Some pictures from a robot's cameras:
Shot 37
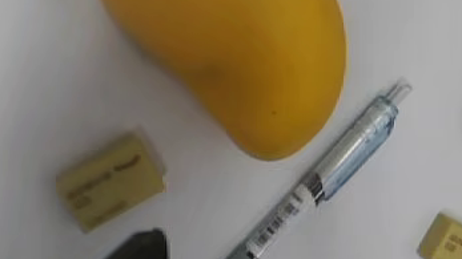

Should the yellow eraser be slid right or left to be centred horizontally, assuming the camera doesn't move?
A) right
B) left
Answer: A) right
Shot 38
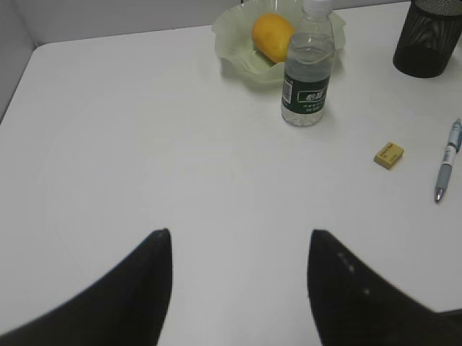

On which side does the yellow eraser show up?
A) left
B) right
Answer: B) right
